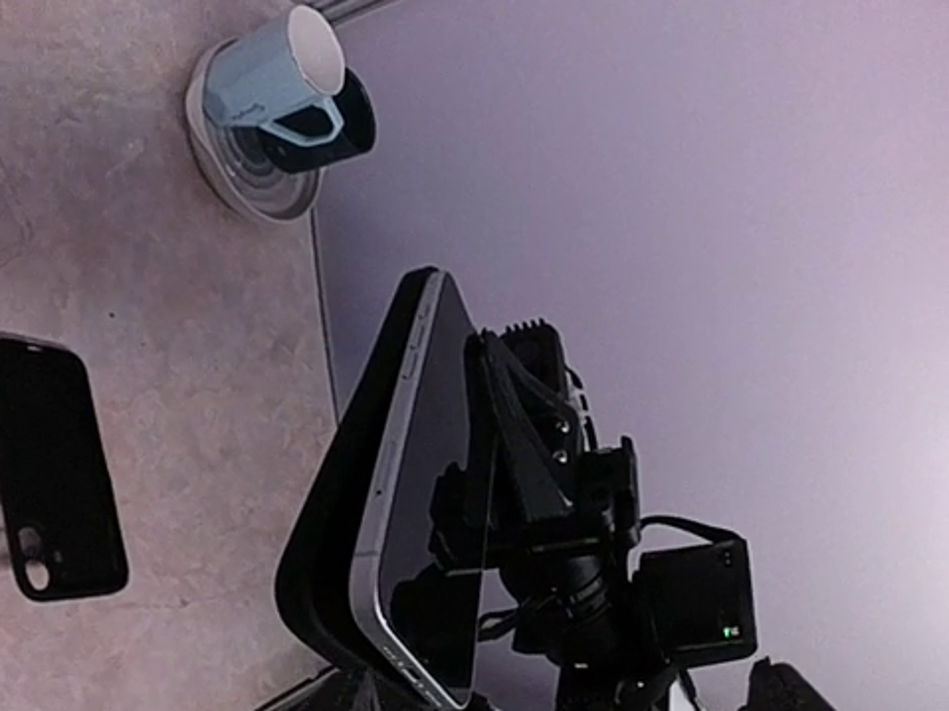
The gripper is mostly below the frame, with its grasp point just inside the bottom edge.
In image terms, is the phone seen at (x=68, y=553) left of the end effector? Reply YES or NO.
YES.
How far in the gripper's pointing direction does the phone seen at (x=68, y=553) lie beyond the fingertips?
Approx. 16.9 cm.
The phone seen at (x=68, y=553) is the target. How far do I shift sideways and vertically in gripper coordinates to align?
Left 26.4 cm, then down 14.4 cm.
